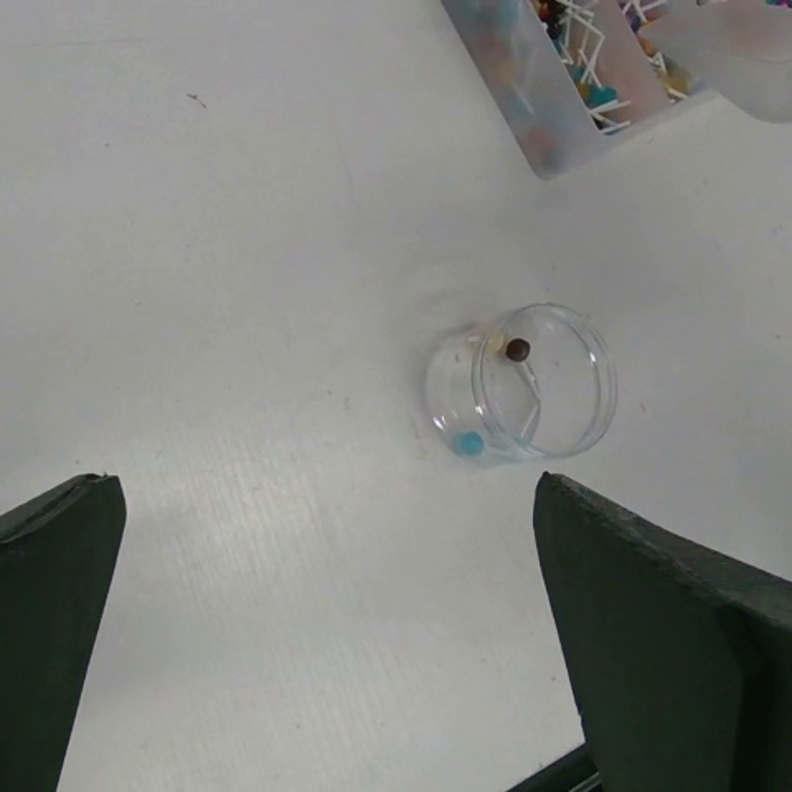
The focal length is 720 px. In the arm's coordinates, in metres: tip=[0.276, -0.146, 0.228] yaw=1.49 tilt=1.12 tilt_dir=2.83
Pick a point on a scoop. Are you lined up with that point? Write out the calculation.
Scoop: pixel (781, 58)
Where the gripper would land if lowered vertically: (141, 519)
Error right in the picture ≈ 0.262 m
Error up in the picture ≈ 0.218 m
Picture right, in the arm's axes = (cos(yaw), sin(yaw)) = (cos(1.49), sin(1.49)) = (0.081, 0.997)
Picture up, in the arm's axes = (-sin(yaw), cos(yaw)) = (-0.997, 0.081)
Move = error right * picture right + error up * picture up = 0.262 * (0.081, 0.997) + 0.218 * (-0.997, 0.081) = (-0.196, 0.279) m
Target = tip + move = (0.276, -0.146) + (-0.196, 0.279) = (0.080, 0.133) m
Length of the move = sqrt((-0.196)^2 + 0.279^2) = 0.341 m
Lined up (within 0.02 m)? 0.341 >= 0.02, so no
